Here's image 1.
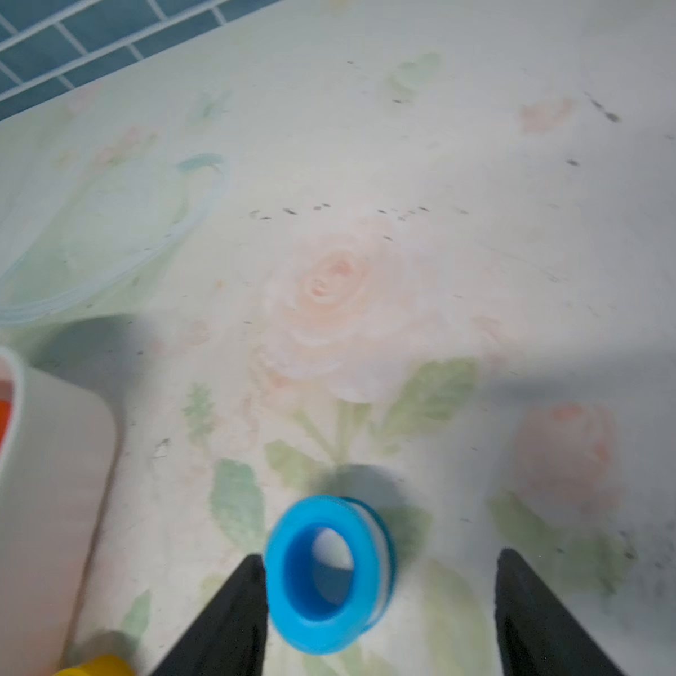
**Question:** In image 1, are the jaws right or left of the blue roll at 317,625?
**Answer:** right

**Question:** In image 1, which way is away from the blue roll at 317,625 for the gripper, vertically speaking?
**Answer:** up

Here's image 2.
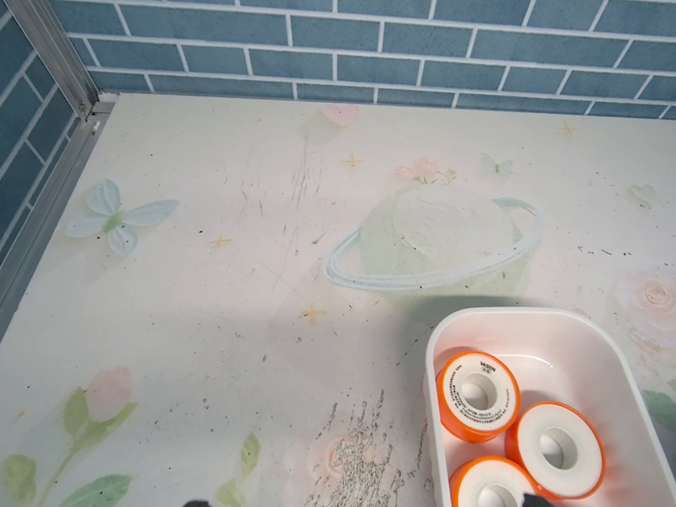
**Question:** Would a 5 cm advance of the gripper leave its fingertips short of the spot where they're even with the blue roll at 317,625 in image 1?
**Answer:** no

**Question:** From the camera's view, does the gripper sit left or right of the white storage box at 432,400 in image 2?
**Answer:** left

